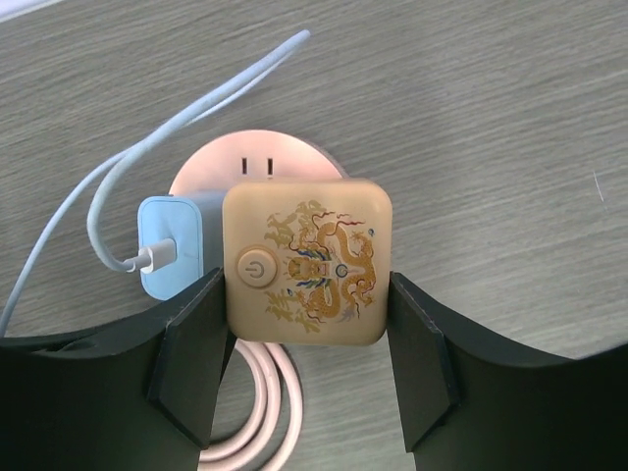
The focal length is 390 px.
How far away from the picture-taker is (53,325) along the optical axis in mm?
240

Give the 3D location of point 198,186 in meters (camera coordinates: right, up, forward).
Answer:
(-0.058, 0.024, 0.191)

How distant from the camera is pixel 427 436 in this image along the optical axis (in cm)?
9.3

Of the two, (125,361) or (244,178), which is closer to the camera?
(125,361)

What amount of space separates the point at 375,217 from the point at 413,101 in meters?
0.121

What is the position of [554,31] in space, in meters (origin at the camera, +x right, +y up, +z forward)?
(0.133, 0.113, 0.211)

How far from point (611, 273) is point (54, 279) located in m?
0.327

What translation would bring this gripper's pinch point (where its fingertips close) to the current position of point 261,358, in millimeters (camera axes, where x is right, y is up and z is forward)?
(-27, -51, 64)

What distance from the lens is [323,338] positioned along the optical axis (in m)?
0.131

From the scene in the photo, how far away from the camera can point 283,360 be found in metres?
0.215

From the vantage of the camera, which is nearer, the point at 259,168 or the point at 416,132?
the point at 259,168

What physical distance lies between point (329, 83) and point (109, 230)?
162 mm

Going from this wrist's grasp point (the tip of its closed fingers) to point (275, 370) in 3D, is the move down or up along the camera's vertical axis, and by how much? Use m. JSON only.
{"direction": "down", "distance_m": 0.059}

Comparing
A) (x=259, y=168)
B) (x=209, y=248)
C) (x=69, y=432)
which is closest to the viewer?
(x=69, y=432)

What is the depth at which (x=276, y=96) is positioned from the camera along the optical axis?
0.228 m

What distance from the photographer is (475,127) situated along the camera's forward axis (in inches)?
8.45

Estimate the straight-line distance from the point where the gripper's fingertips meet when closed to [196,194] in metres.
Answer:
0.068

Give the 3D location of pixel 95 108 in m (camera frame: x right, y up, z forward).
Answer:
(-0.139, 0.080, 0.241)

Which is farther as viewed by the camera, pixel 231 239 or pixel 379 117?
pixel 379 117

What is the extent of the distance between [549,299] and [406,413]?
138 millimetres

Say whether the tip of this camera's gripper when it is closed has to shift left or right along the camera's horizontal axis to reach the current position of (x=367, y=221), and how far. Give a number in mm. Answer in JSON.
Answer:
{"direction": "right", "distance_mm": 20}

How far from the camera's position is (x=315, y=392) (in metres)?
0.220

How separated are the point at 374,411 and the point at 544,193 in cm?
15.4

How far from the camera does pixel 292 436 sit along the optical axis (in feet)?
0.701

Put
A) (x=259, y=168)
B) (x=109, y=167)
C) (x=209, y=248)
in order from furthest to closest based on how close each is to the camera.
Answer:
(x=109, y=167) > (x=259, y=168) > (x=209, y=248)

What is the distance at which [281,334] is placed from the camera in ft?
0.432

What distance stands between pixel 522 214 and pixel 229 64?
0.629 ft
